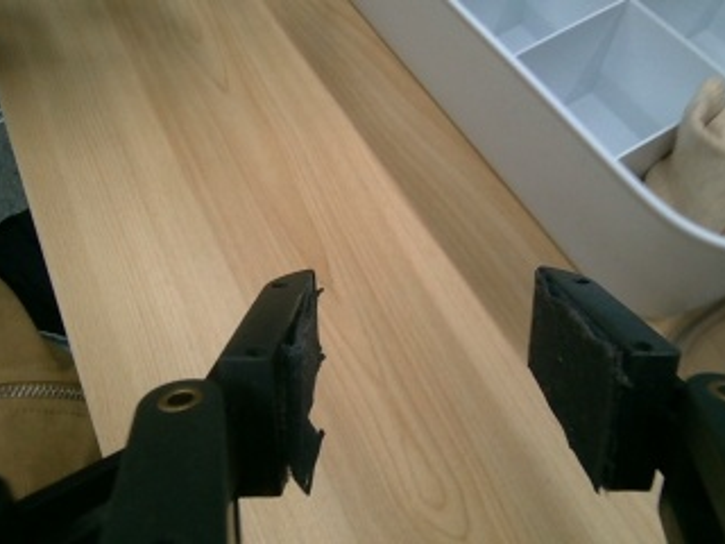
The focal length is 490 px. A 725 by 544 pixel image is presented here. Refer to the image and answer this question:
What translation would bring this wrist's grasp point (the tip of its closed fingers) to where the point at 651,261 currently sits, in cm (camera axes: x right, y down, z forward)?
(8.5, -1.0, 5.1)

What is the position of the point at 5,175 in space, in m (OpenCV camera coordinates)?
(-0.835, -0.226, 1.186)

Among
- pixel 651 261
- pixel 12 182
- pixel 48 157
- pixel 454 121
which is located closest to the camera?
pixel 651 261

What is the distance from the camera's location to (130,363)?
0.232 metres

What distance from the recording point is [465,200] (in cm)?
24.2

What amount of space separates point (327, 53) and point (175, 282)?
160 millimetres

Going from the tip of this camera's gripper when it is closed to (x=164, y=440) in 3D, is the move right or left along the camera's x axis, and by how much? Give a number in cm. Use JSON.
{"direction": "left", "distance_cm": 3.8}

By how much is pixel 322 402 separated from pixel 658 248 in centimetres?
14.2

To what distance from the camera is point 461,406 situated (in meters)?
0.204

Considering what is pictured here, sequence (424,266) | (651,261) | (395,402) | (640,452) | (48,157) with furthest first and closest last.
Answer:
1. (48,157)
2. (424,266)
3. (395,402)
4. (651,261)
5. (640,452)

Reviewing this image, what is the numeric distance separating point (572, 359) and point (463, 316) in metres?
0.141

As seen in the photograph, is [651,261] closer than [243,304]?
Yes

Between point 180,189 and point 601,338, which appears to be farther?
point 180,189

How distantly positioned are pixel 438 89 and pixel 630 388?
215 millimetres

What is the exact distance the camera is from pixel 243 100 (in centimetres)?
28.7

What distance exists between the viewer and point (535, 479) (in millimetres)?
189

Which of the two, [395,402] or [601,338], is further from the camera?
[395,402]

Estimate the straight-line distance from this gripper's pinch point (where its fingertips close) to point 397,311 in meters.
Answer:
0.112

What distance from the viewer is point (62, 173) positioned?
0.929 ft

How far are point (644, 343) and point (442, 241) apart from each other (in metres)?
0.169

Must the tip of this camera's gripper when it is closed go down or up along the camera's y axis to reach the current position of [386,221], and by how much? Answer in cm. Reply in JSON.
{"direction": "up", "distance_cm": 3.2}

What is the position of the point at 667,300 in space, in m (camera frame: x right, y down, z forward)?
(0.114, 0.011, 0.179)

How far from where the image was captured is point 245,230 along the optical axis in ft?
0.827

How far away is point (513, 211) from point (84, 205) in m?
0.226

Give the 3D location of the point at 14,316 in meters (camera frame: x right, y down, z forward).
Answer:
(-0.202, 0.026, 0.294)

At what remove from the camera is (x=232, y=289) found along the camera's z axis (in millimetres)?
240

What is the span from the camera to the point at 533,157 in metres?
0.194
